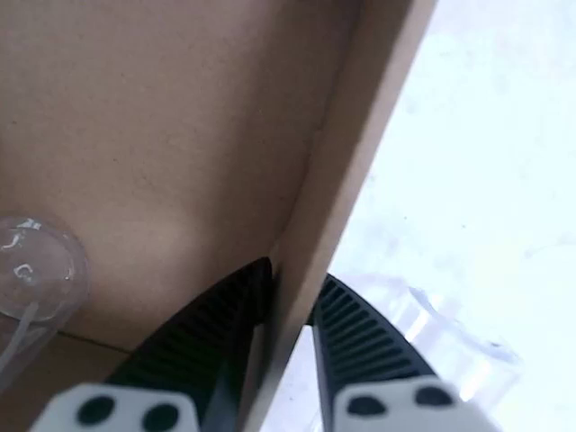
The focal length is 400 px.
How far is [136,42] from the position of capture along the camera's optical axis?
13.0 centimetres

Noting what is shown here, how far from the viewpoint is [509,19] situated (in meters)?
0.138

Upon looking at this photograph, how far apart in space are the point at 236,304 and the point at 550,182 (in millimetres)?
124

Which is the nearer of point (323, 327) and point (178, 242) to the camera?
point (323, 327)

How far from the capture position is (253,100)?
0.451 feet

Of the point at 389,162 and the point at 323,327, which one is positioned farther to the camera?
the point at 389,162

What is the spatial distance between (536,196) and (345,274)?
77mm

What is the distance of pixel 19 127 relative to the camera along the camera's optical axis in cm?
13.6

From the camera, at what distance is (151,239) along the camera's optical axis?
0.150 metres

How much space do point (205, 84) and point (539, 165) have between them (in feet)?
0.404

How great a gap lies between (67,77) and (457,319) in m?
0.167

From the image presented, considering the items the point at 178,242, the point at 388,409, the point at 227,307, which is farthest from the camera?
the point at 178,242

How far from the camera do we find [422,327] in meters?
0.163

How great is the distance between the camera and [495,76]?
14.1cm

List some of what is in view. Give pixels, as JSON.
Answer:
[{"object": "cardboard box", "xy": [360, 117]}]

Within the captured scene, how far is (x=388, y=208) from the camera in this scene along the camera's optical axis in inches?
5.86

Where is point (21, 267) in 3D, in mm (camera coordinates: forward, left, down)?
(147, 99, 19)

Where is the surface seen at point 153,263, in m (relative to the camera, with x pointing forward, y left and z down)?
(0.153, 0.053, 0.018)
